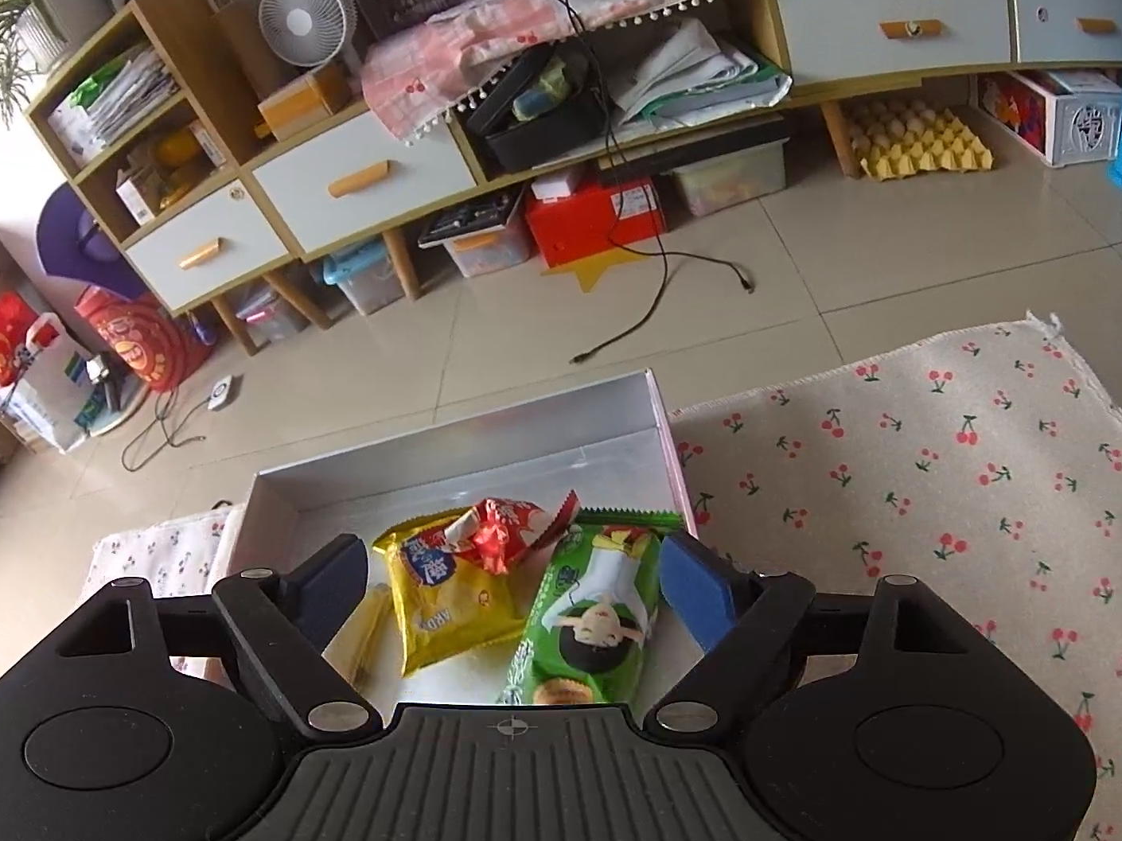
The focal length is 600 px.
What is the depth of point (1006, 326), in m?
0.264
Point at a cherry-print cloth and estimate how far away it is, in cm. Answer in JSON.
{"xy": [974, 463], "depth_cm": 22.9}
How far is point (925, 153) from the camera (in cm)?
83.3
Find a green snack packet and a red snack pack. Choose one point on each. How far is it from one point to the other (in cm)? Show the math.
Green snack packet: pixel (590, 621), depth ~ 21.7 cm
Red snack pack: pixel (496, 531), depth ~ 26.8 cm
Gap in the image plane ~ 4.5 cm
Depth gap = 26.8 - 21.7 = 5.1 cm
Total distance = sqrt(gap in the image plane**2 + depth gap**2) = sqrt(4.5**2 + 5.1**2) = 6.8 cm
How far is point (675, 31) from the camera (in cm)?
83.0
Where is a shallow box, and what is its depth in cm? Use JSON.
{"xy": [602, 438], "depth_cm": 32.8}
